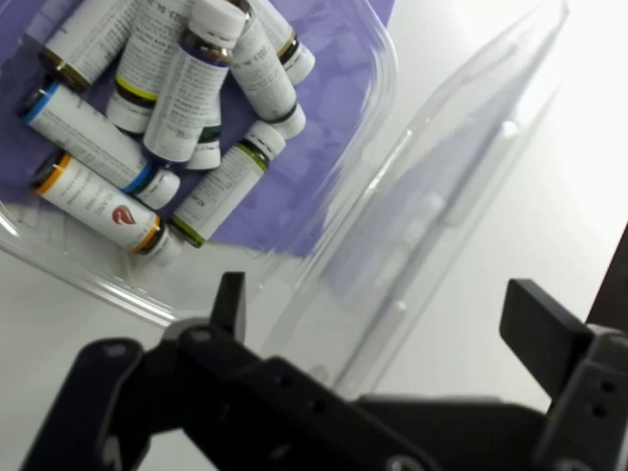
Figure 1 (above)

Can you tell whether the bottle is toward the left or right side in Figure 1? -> Left
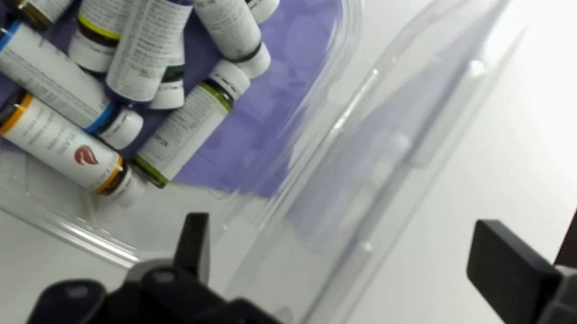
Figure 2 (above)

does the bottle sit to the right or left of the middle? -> Left
